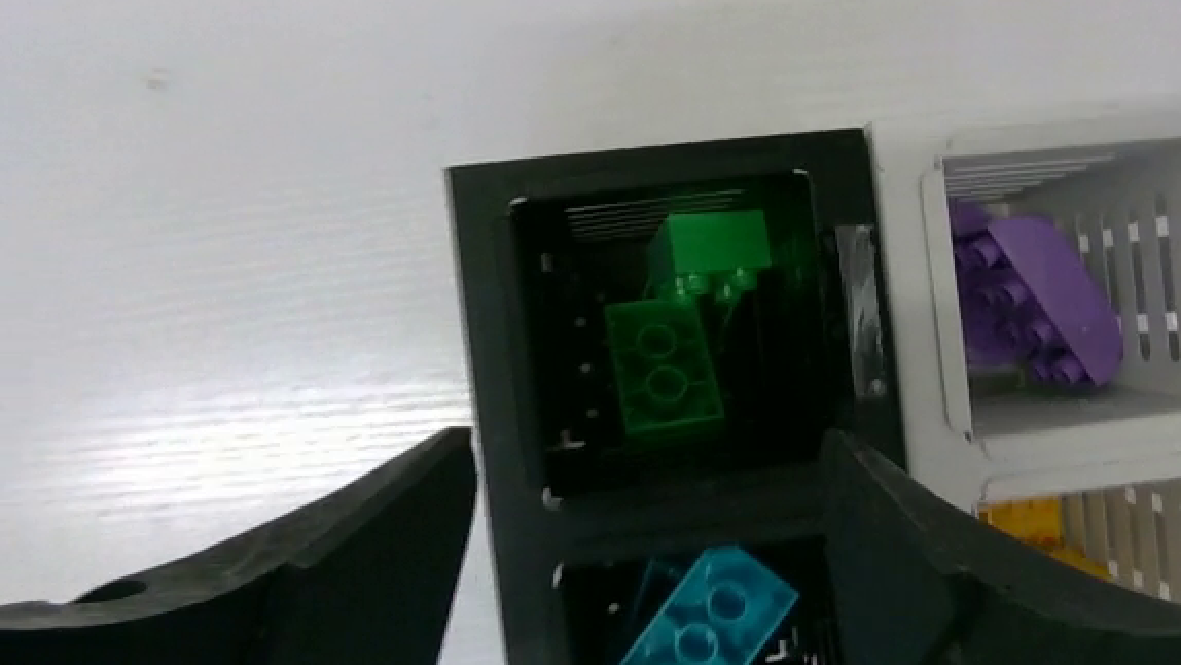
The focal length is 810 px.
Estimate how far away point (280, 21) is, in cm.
31.8
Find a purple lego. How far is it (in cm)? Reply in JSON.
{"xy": [1035, 309], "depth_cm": 25.8}
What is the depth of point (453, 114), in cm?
32.4
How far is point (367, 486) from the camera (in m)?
0.112
